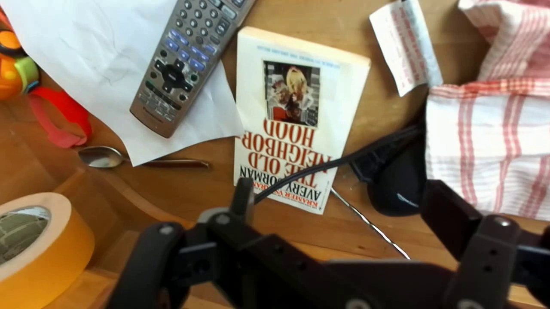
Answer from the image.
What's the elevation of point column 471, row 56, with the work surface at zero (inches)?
Its height is 0.0 inches.
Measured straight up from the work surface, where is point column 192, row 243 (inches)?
It's 7.5 inches up.
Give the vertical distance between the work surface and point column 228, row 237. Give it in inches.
Its height is 7.4 inches.
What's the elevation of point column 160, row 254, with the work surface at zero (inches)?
It's 8.0 inches up.
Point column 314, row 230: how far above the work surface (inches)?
Its height is 0.0 inches.
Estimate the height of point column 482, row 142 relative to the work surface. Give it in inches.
Its height is 1.0 inches.
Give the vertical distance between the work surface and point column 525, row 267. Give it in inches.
Its height is 6.3 inches.
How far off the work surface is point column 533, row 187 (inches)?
Its height is 0.6 inches.
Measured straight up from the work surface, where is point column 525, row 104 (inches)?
Its height is 0.6 inches.
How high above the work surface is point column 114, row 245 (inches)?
Its height is 1.6 inches.
